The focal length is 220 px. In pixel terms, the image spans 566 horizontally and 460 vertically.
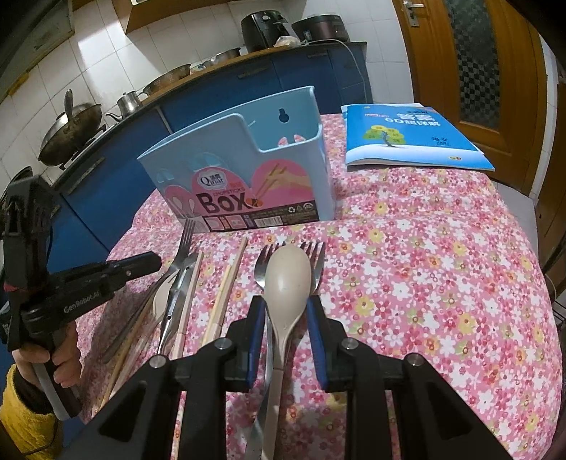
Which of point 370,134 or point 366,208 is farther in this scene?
point 370,134

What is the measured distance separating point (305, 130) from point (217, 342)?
191mm

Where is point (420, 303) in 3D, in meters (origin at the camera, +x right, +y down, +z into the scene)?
(0.087, 0.045, 0.113)

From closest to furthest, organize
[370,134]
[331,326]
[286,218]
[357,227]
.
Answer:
[331,326] < [357,227] < [286,218] < [370,134]

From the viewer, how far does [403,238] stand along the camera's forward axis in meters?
0.15

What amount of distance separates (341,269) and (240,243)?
0.329 ft

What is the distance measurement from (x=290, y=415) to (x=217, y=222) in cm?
19.1

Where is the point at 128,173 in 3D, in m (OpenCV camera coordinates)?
(-0.449, -0.173, 0.514)

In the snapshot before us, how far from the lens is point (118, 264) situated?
153 mm

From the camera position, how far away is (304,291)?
0.12 meters

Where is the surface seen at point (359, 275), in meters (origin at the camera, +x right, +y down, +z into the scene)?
(0.053, 0.031, 0.144)

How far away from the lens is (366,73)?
1.06 metres

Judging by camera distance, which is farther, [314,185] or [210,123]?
[314,185]

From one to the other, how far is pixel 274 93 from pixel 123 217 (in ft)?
2.28

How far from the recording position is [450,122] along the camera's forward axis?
854 millimetres

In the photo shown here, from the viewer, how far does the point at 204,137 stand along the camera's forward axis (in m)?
0.16

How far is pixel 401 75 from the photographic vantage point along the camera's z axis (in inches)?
37.44

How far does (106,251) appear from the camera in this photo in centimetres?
52.8

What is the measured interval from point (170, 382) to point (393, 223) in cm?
18.0

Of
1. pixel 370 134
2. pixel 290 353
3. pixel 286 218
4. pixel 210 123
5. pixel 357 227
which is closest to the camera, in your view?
pixel 290 353

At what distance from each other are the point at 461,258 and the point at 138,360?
0.914ft

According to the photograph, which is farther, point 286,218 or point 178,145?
point 286,218

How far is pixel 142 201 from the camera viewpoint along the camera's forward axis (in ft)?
1.89
